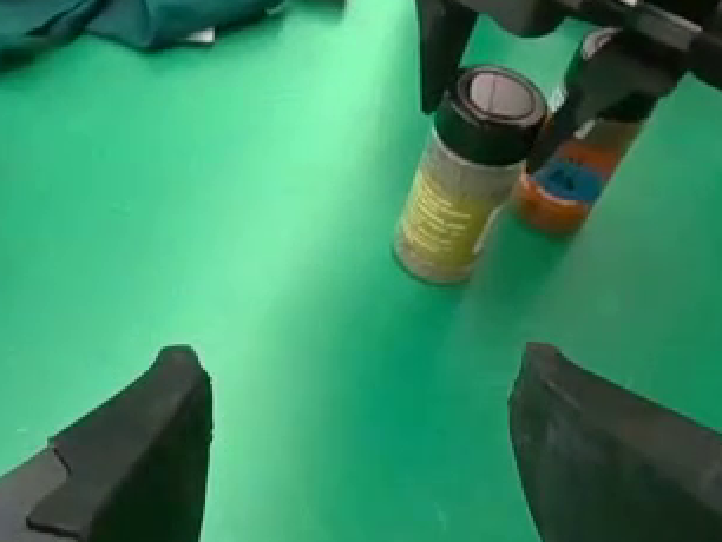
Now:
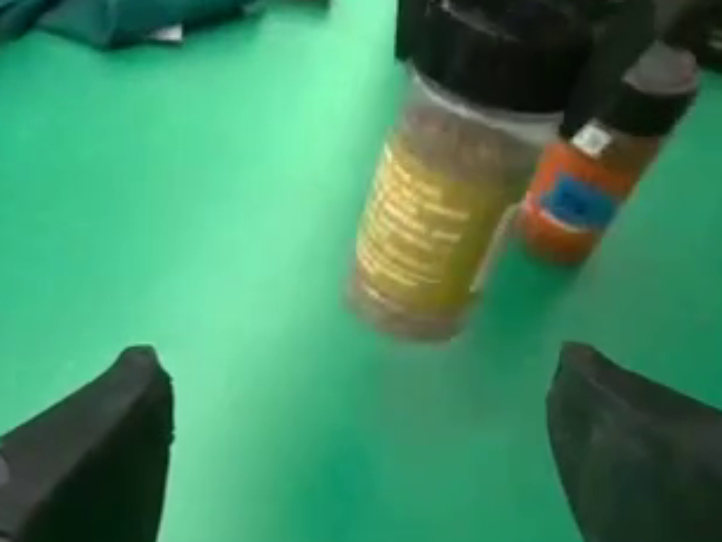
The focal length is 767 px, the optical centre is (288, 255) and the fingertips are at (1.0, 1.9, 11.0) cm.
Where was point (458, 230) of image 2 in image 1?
[464, 223]
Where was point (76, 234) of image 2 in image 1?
[132, 217]
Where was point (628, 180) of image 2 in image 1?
[613, 157]
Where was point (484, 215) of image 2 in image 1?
[483, 214]
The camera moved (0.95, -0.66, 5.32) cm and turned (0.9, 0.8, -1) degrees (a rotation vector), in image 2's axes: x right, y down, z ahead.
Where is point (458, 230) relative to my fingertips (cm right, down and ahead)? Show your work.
In image 1: (464, 223)
Lens distortion: small
With the camera's turn undone = (464, 223) rotated by (-0.9, -0.8, 1) degrees = (453, 238)
Disparity in y = 238 − 230 = 8 px, too small to triangulate
Depth ≈ 21.6 cm
Right of the camera = (x − centre x) × depth / focal length = (458 − 288) × 21.6 / 767 = 4.8 cm
Down from the camera = (y − centre y) × depth / focal length = (230 − 255) × 21.6 / 767 = -0.7 cm
From the fingertips = (right, down, depth) − fingertips = (4.8, -0.7, 21.6) − (1.0, 1.9, 11.0) = (3.8, -2.6, 10.6) cm
Between the fingers? no
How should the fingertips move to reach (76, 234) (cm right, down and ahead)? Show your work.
In image 1: (132, 217)
Lens distortion: small
With the camera's turn undone = (132, 217) rotated by (-0.9, -0.8, 1) degrees = (122, 226)
Disparity in x = 122 − 76 = 46 px
Pixels from centre = 122 − 288 = -166 px
Depth = (focal length × move right − pixels from centre × move ahead) / disparity = (767 × 0.95 − (-166) × 5.32) / 46 = (728.65 − (-883.12)) / 46 = 1611.77 / 46 = 35.0 cm
Right of the camera = (x − centre x) × depth / focal length = (76 − 288) × 35.0 / 767 = -9.7 cm
Down from the camera = (y − centre y) × depth / focal length = (234 − 255) × 35.0 / 767 = -1.0 cm
From the fingertips = (right, down, depth) − fingertips = (-9.7, -1.0, 35.0) − (1.0, 1.9, 11.0) = (-10.7, -2.9, 24.0) cm
Between the fingers? no
